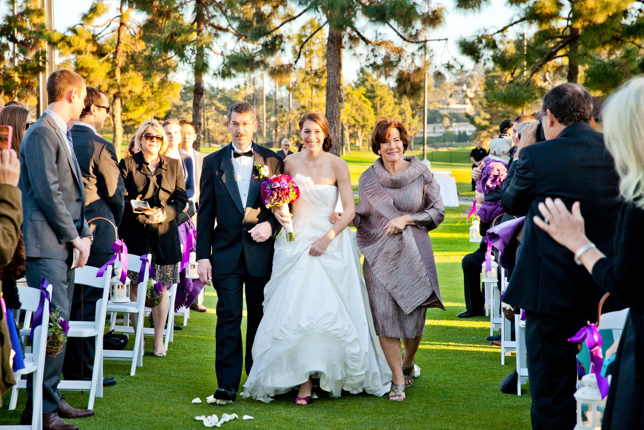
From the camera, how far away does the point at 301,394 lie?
4703 millimetres

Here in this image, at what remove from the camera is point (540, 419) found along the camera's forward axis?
3.13m

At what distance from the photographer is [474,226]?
23.0ft

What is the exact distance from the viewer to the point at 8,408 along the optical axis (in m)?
4.51

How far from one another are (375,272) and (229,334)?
1.27 meters

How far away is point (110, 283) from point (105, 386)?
2.78 feet

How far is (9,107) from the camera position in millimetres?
5129

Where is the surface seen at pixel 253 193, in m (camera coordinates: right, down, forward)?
(-0.54, -0.17, 4.83)

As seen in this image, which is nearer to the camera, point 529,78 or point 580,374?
point 580,374

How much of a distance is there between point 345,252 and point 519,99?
1167 centimetres

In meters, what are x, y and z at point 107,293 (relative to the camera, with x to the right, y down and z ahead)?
(-1.62, 0.59, 4.64)

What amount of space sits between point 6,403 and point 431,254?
3495mm

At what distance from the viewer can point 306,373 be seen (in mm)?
4590

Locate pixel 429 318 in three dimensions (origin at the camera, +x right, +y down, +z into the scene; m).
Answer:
(1.39, 1.33, 7.95)

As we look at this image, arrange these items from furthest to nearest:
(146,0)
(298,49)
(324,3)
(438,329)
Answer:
(298,49), (146,0), (324,3), (438,329)

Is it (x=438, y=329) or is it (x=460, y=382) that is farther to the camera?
(x=438, y=329)

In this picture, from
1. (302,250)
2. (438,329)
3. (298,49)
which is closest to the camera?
(302,250)

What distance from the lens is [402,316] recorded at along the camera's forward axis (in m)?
4.96

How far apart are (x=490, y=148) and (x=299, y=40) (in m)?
13.2

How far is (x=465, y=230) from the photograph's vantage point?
17.7 m

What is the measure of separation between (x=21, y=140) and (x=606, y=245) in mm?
4445

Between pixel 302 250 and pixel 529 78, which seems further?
pixel 529 78

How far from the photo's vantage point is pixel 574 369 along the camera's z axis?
3.12 m
